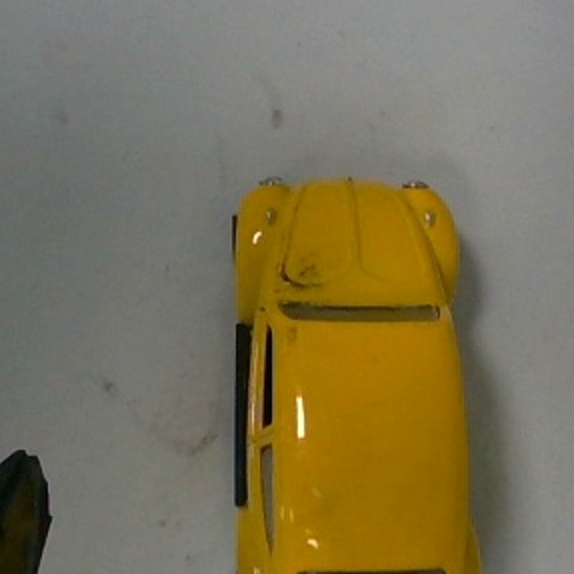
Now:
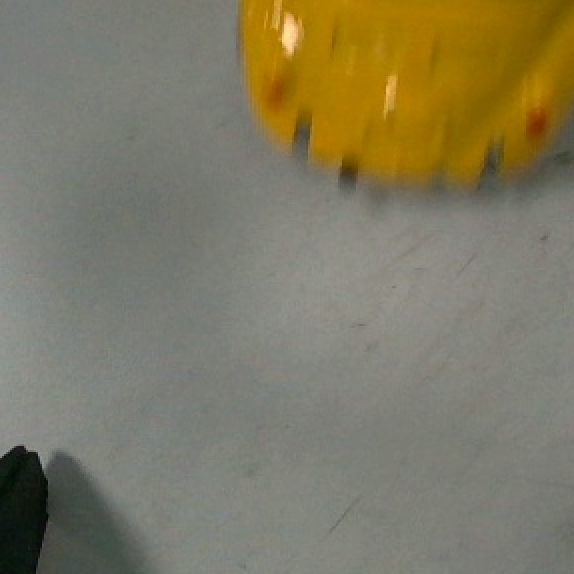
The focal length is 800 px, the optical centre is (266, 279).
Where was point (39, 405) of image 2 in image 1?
out of view
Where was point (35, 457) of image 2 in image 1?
on the gripper
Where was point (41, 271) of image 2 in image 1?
out of view
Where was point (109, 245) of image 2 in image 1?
out of view
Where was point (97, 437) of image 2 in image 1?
out of view
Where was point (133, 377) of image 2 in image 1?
out of view
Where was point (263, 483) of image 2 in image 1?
out of view
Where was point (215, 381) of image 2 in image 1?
out of view
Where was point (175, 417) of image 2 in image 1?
out of view
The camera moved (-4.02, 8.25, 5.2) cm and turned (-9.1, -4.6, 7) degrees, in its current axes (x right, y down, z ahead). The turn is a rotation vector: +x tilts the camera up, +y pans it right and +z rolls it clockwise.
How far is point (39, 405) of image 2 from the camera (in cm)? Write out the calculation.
In image 1: out of view, so can't triangulate
Estimated depth ≈ 10.5 cm
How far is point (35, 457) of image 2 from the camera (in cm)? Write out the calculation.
In image 1: it moves with the camera, so can't triangulate
Estimated depth ≈ 9.9 cm
